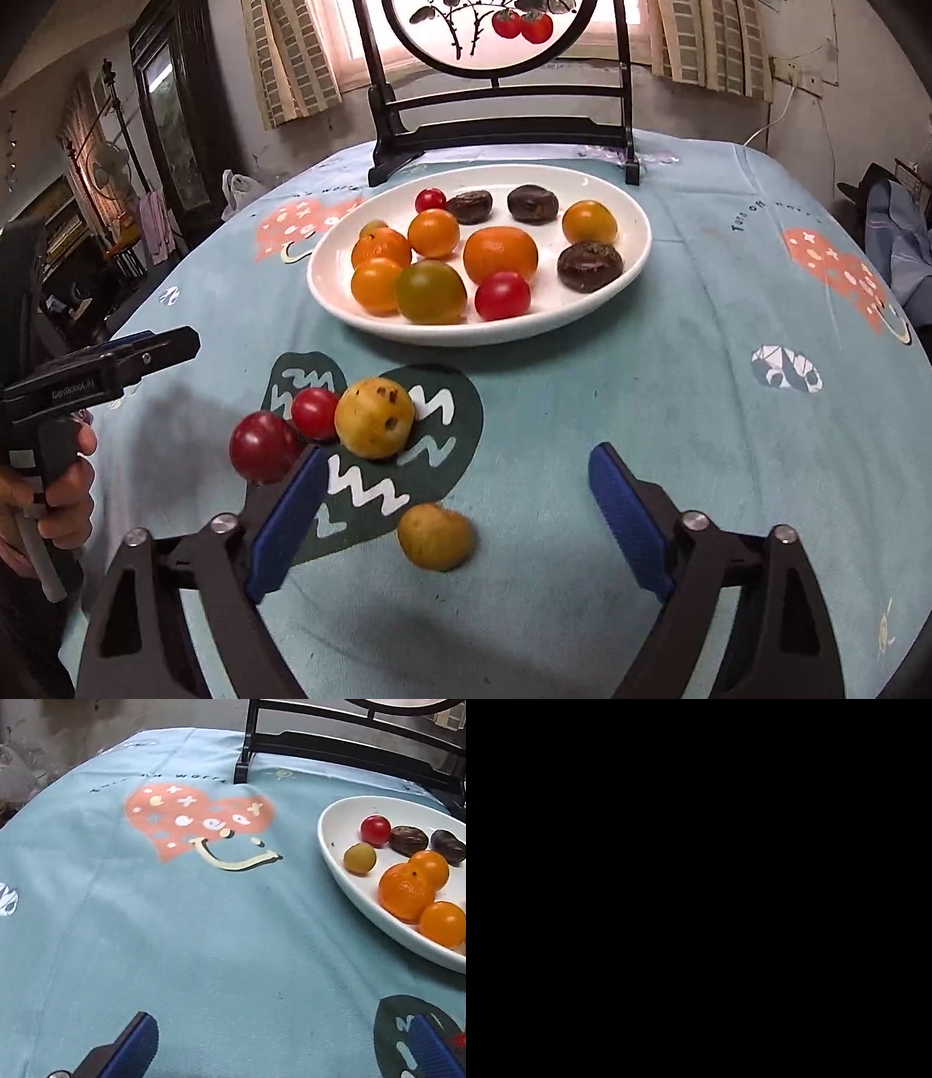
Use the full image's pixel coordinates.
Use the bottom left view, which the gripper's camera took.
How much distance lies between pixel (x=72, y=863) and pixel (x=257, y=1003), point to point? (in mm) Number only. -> 193
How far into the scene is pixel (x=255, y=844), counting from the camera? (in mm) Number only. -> 289
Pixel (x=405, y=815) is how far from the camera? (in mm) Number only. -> 332
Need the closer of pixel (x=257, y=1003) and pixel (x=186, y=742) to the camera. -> pixel (x=257, y=1003)
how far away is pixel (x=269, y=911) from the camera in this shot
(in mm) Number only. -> 221
